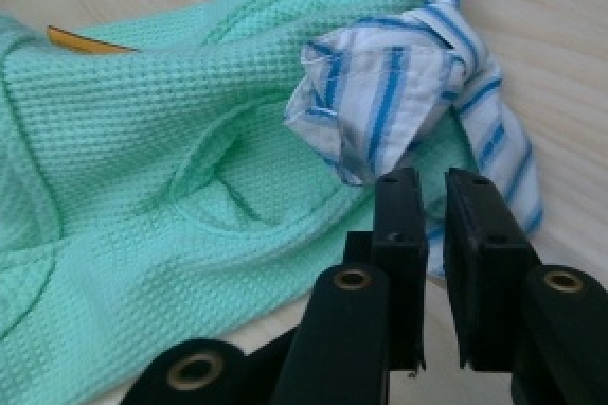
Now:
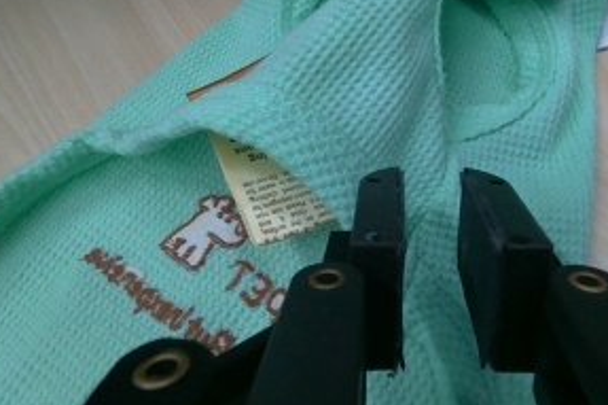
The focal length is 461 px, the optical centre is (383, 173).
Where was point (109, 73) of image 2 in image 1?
out of view
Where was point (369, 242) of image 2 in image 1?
on the gripper
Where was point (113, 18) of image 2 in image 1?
out of view
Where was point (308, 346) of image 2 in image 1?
on the gripper
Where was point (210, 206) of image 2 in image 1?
out of view
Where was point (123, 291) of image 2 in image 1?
out of view
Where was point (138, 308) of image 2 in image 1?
out of view
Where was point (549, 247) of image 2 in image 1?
on the gripper
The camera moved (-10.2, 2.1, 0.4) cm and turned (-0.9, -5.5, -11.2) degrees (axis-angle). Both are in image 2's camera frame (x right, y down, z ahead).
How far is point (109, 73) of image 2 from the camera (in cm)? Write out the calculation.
In image 1: out of view, so can't triangulate
Depth ≈ 17.3 cm
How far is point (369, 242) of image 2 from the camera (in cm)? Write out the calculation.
In image 1: it moves with the camera, so can't triangulate
Depth ≈ 7.2 cm
